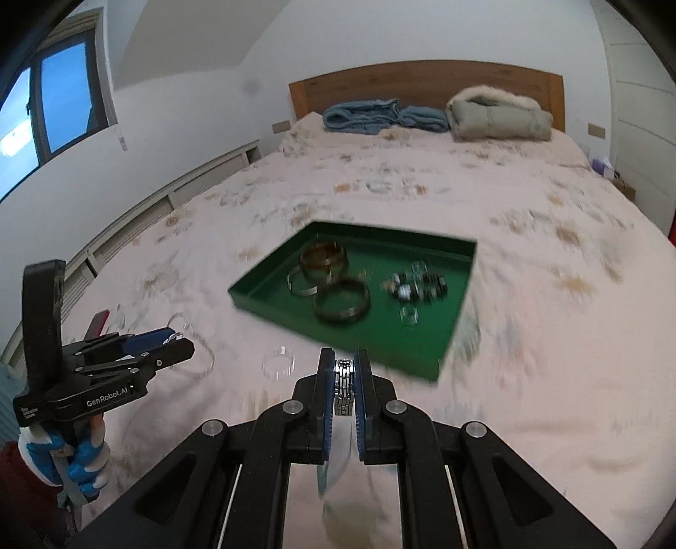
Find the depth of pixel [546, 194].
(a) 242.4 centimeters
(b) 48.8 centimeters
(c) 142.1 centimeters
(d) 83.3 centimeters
(b) 48.8 centimeters
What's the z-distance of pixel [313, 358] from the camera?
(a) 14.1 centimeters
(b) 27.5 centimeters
(b) 27.5 centimeters
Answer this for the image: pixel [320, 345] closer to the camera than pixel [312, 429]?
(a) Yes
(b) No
(b) No
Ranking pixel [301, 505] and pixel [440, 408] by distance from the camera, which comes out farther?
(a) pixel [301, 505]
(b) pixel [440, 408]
(b) pixel [440, 408]
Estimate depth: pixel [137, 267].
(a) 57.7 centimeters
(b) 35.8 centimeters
(a) 57.7 centimeters
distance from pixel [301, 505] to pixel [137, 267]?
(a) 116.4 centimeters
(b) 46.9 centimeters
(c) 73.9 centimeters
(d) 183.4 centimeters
(c) 73.9 centimeters
